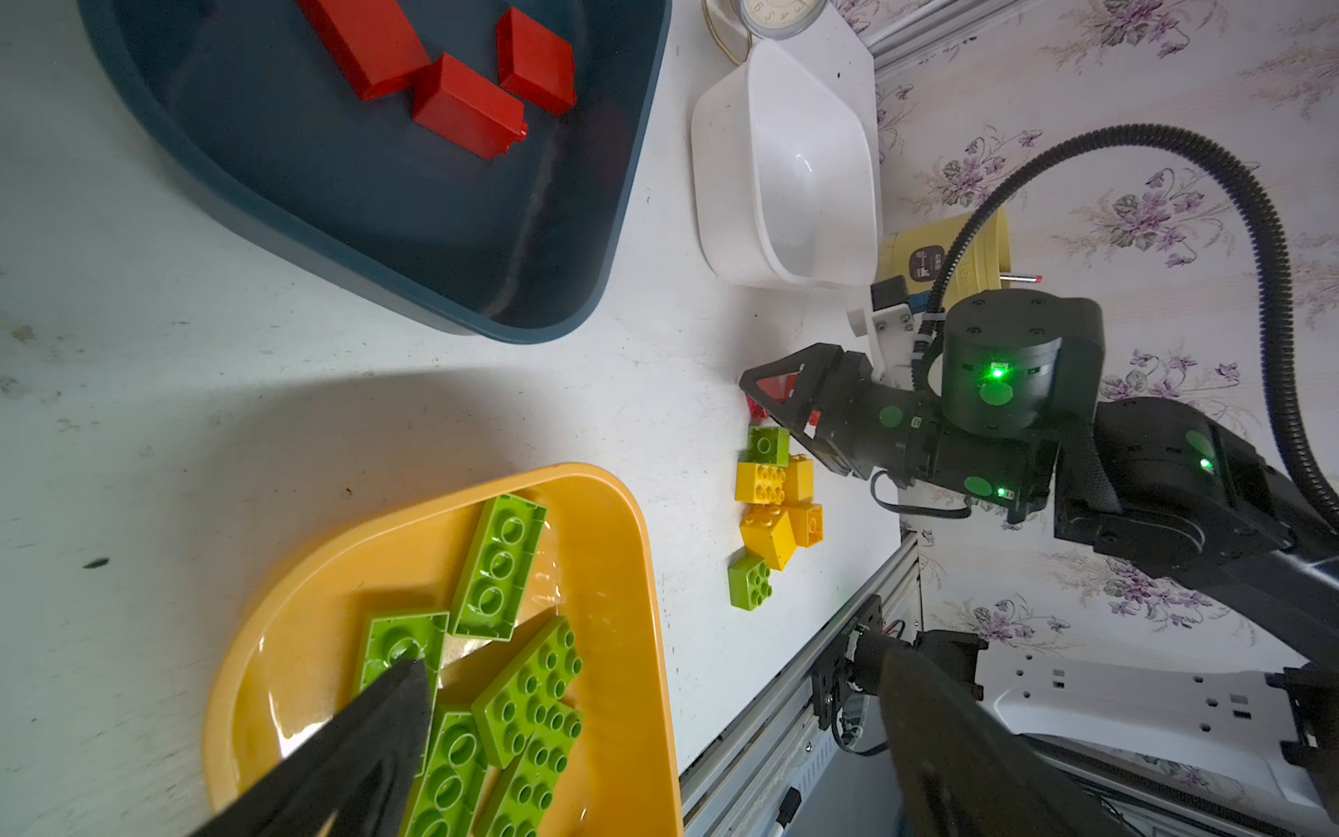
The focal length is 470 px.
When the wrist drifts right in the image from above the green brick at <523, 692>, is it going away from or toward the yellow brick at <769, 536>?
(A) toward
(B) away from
A
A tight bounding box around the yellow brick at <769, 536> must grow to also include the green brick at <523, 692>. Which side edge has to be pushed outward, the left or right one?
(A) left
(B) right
A
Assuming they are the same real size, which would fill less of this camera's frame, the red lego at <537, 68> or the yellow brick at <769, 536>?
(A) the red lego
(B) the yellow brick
B
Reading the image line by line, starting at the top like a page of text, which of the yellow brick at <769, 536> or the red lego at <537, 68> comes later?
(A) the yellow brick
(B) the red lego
A
